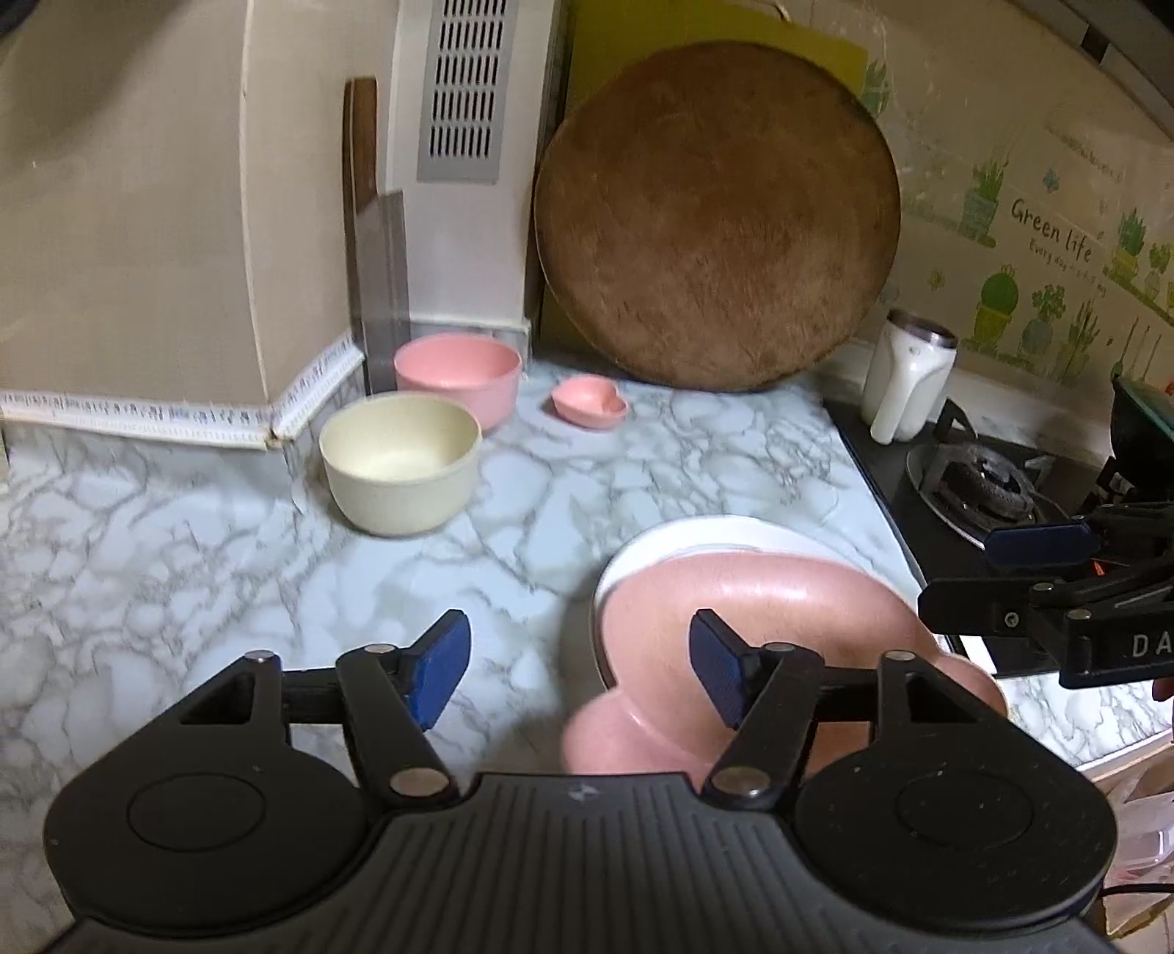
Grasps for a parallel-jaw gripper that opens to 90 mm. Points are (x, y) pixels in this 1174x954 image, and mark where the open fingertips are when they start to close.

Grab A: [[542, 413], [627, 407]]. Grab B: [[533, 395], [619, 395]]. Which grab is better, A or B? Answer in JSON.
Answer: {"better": "A", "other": "slips"}

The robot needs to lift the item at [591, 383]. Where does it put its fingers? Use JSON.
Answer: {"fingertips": [[540, 405], [634, 418]]}

